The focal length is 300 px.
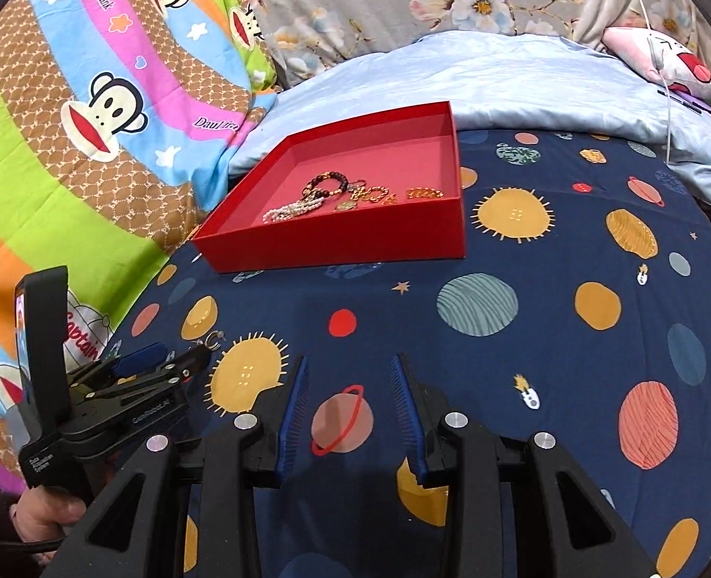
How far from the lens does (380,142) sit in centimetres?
37.3

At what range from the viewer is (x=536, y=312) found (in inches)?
6.06

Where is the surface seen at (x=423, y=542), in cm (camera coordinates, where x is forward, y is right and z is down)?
(9.6, 3.1, 11.4)

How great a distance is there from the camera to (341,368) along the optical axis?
0.573 ft

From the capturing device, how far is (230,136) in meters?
0.506

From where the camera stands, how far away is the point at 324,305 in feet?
0.694

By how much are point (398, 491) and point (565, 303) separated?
14.2cm

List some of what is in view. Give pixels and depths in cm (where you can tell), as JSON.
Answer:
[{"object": "earring", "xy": [215, 339], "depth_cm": 22.6}, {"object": "pale blue sheet", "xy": [517, 80], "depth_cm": 38.5}, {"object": "pink plush toy", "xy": [676, 62]}, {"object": "tray", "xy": [338, 251], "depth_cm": 22.1}, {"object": "bright monkey-print quilt", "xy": [81, 125]}, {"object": "floral pillow", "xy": [396, 3]}]

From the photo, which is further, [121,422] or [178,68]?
[178,68]

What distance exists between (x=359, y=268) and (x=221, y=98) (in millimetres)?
652

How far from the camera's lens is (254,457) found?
0.066 meters

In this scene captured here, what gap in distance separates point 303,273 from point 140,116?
0.545m

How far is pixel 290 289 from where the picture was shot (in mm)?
234

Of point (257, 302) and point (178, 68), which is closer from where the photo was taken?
point (257, 302)

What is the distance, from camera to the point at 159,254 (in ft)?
1.233

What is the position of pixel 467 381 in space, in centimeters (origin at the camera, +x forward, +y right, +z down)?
(14.4, 5.9, 4.8)

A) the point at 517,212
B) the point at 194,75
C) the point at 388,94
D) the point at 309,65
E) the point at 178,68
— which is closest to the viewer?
the point at 517,212

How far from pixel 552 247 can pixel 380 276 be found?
0.128m
